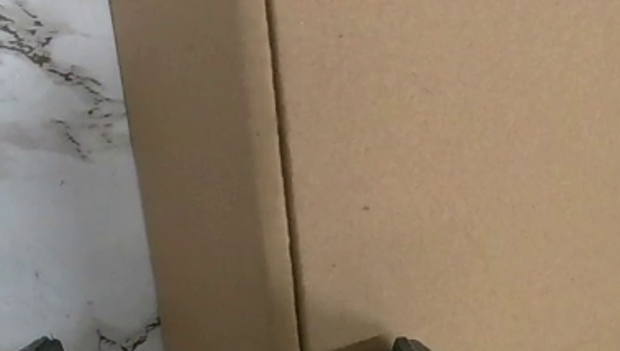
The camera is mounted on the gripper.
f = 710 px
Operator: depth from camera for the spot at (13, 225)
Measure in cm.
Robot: The depth is 16.4 cm.
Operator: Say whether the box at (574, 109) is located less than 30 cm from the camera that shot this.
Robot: yes
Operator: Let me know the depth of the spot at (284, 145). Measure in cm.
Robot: It's 13.2 cm away.
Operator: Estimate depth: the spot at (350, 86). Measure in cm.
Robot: About 13.8 cm from the camera.
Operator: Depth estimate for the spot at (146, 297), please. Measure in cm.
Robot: 18.4 cm from the camera.
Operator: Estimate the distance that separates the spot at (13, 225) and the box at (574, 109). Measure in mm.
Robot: Around 136 mm.
